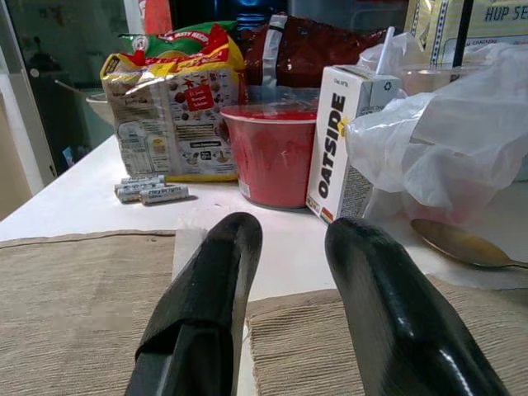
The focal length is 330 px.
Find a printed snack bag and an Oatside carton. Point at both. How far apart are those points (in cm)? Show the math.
Printed snack bag: pixel (166, 101), depth ≈ 35.3 cm
Oatside carton: pixel (355, 92), depth ≈ 22.1 cm
Offset across the image ≈ 16.9 cm
Depth offset = 35.3 − 22.1 = 13.2 cm
Distance = √(offset across the image² + depth offset²) = √(16.9² + 13.2²) = 21.4 cm
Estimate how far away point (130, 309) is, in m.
0.19
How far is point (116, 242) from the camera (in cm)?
26.3
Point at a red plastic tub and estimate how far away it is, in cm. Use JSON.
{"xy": [272, 135], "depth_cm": 28.3}
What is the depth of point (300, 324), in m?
0.18
